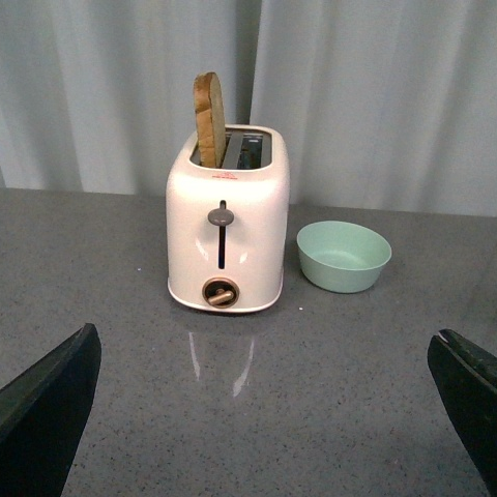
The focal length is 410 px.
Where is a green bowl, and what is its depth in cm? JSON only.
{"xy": [345, 256], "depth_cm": 58.4}
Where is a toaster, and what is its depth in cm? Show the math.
Position in the image: (228, 209)
Edge pixels: (167, 218), (286, 218)
Size in the image = 286 - 167 = 119 px
Physical size ≈ 12.0 cm
Depth = focal length * physical size / size in the image = 410 * 12.0 / 119 = 41.3 cm
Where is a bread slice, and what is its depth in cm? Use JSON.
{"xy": [207, 93], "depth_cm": 42.3}
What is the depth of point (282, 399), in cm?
37.8
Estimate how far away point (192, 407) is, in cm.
36.8
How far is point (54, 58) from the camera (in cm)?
64.4
